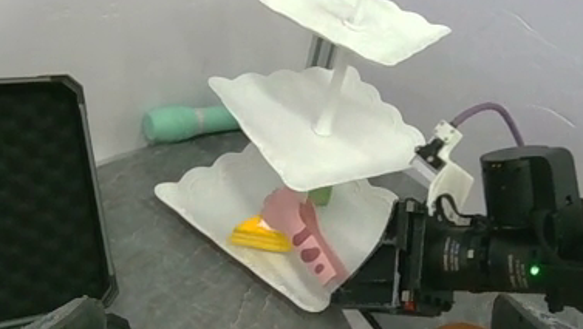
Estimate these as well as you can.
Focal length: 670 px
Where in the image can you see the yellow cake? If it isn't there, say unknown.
(259, 234)

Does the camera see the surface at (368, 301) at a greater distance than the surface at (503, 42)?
no

